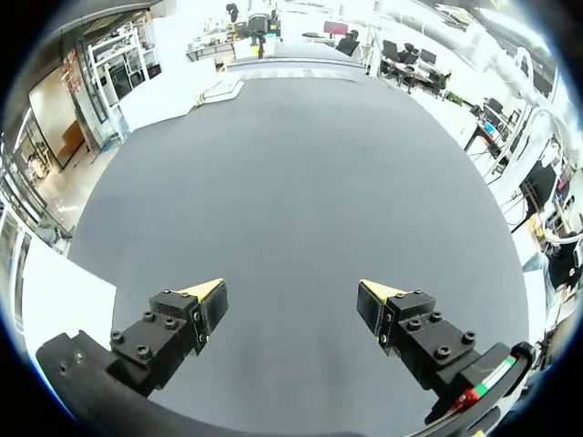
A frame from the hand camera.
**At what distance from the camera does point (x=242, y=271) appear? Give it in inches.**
~10.4 in

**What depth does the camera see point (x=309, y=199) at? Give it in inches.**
~13.2 in

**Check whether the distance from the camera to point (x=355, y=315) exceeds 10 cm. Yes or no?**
yes

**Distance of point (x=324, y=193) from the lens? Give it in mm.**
~344 mm

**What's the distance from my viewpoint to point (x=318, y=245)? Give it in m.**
~0.289 m

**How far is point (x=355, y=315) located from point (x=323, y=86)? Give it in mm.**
~820 mm

